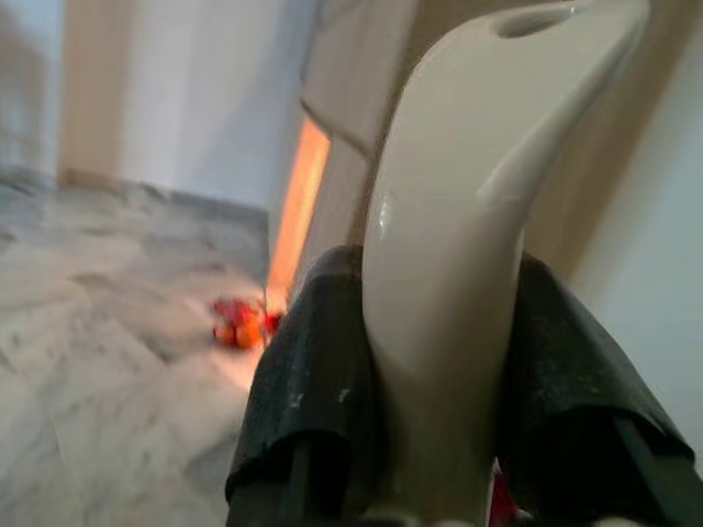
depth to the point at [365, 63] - 0.86m.
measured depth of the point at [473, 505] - 0.07m.
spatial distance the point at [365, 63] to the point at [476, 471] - 0.90m.
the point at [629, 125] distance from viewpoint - 0.77m.
